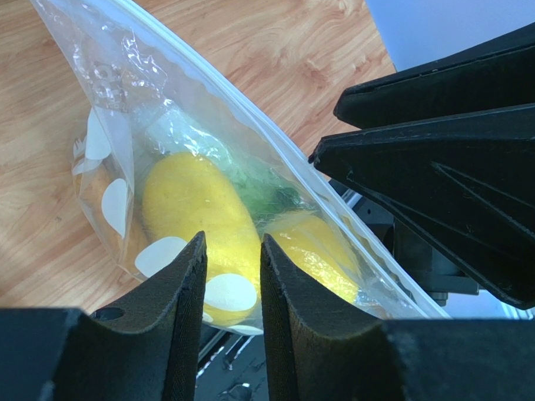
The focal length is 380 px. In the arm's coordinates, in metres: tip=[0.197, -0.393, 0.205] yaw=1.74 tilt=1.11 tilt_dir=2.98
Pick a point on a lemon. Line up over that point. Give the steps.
Lemon: pixel (189, 200)
Spot straight below the gripper: (104, 244)
Error right in the picture ≈ 0.001 m
Error up in the picture ≈ 0.021 m
Picture right, in the arm's axes = (cos(yaw), sin(yaw)) = (cos(1.74), sin(1.74)) = (-0.168, 0.986)
Picture up, in the arm's axes = (-sin(yaw), cos(yaw)) = (-0.986, -0.168)
Move = error right × picture right + error up × picture up = 0.001 × (-0.168, 0.986) + 0.021 × (-0.986, -0.168) = (-0.021, -0.003) m
Target = tip + move = (0.197, -0.393) + (-0.021, -0.003) = (0.176, -0.396) m
Distance to move = √((-0.021)² + (-0.003)²) = 0.021 m
Lined up before moving (within 0.02 m)? 0.021 ≥ 0.02, so no
